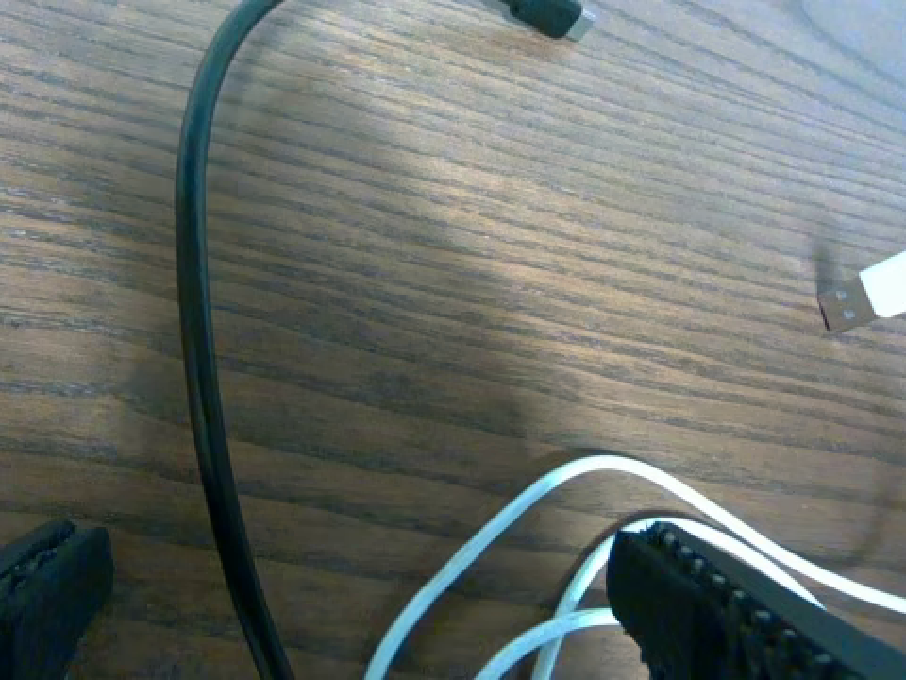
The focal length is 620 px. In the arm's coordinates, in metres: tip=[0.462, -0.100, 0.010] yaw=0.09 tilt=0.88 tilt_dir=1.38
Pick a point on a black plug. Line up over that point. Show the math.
Black plug: pixel (567, 27)
Where the gripper would land: (323, 561)
Gap right in the image ≈ 0.067 m
Gap up in the image ≈ 0.148 m
Image right, in the arm's axes = (cos(yaw), sin(yaw)) = (cos(0.09), sin(0.09)) = (0.996, 0.090)
Image up, in the arm's axes = (-sin(yaw), cos(yaw)) = (-0.090, 0.996)
Move = gap right × image right + gap up × image up = 0.067 × (0.996, 0.090) + 0.148 × (-0.090, 0.996) = (0.053, 0.153) m
New position = tip + move = (0.462, -0.100) + (0.053, 0.153) = (0.515, 0.053) m
Distance to move = √(0.053² + 0.153²) = 0.162 m
Already lined up (within 0.02 m)? 0.162 ≥ 0.02, so no
